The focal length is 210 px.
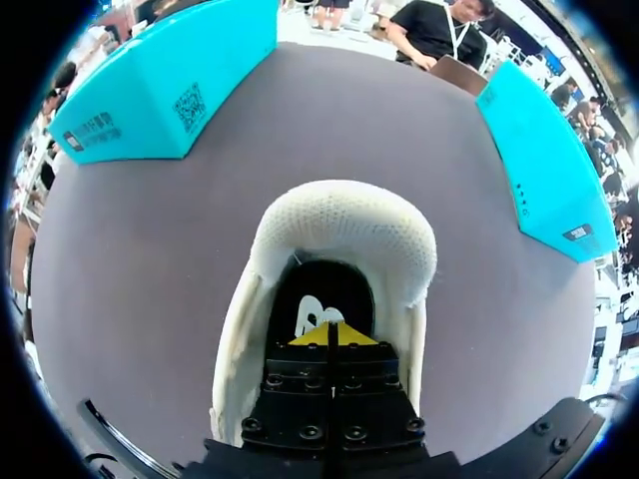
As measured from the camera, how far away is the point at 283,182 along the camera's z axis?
0.170 meters

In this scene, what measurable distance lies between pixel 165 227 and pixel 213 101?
15.1 cm

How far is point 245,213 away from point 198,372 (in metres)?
0.139

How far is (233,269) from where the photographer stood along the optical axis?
145mm

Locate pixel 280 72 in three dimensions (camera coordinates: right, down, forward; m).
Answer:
(-0.078, -0.251, 0.220)

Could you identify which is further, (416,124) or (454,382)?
(416,124)

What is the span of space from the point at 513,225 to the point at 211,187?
13.73 inches

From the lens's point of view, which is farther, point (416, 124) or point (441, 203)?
point (416, 124)

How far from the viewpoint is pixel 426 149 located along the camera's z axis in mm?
206

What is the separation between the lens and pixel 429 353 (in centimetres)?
14.8

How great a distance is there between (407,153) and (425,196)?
5.3cm

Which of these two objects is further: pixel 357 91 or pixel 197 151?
pixel 357 91

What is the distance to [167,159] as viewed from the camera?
161 mm

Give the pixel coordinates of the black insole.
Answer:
(321, 293)

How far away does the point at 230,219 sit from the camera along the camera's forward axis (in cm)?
15.5

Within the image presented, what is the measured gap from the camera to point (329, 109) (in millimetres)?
203

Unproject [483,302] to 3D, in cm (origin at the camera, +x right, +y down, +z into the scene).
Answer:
(14.9, 5.7, 16.6)

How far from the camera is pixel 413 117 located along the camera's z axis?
0.222 m
